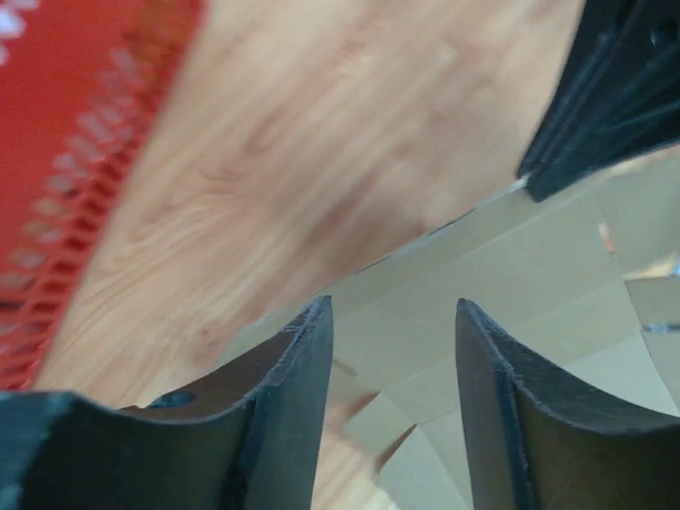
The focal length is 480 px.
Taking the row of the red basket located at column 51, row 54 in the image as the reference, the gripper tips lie below it.
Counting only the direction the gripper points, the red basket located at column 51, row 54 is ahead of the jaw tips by 155 mm.
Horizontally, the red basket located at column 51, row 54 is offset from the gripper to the left.
